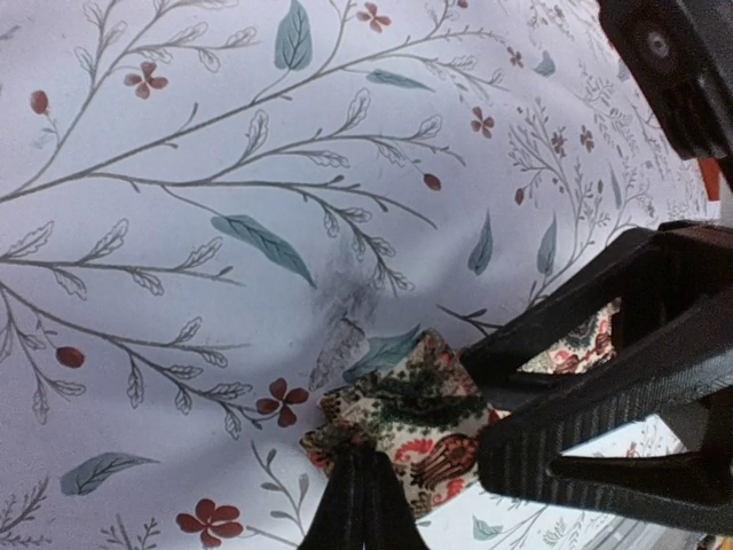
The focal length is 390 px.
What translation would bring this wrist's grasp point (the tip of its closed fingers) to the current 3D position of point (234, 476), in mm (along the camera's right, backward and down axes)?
(-39, -7, 10)

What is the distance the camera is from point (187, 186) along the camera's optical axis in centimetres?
9.9

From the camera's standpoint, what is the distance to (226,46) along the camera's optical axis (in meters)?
0.104

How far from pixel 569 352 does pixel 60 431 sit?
0.199m

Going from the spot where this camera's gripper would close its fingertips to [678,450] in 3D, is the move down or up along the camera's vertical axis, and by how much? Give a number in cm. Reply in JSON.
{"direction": "down", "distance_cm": 14.6}

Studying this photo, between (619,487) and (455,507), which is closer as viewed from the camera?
(619,487)

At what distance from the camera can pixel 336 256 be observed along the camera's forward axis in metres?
0.119

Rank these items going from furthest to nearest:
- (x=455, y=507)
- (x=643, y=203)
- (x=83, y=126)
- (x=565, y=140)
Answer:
(x=643, y=203) > (x=565, y=140) > (x=455, y=507) > (x=83, y=126)

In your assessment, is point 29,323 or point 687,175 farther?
point 687,175

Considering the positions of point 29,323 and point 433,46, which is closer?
point 29,323

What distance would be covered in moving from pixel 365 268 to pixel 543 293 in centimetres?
9.3

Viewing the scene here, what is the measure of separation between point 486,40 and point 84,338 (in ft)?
0.651

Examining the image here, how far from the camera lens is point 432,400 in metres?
0.096

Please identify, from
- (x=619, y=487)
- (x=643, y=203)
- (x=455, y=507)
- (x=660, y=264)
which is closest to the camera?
(x=619, y=487)

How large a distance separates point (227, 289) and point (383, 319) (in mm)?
51

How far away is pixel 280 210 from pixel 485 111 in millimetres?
101

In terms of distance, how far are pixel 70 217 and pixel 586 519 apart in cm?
31.4

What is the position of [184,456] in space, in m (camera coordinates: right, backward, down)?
(-0.051, -0.095, 0.053)

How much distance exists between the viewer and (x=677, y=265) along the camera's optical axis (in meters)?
0.096

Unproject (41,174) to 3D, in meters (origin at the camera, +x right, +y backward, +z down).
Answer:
(-0.086, -0.079, -0.025)

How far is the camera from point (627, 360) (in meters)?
0.064

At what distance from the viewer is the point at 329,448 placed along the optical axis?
0.320 feet

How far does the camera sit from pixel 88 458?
81 mm

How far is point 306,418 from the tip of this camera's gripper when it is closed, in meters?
0.026

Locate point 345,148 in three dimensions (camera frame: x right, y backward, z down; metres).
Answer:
(-0.006, -0.122, -0.039)

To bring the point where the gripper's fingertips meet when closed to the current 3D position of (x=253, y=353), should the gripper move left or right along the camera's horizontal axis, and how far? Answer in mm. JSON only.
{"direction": "left", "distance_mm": 31}

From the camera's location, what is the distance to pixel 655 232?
0.107m
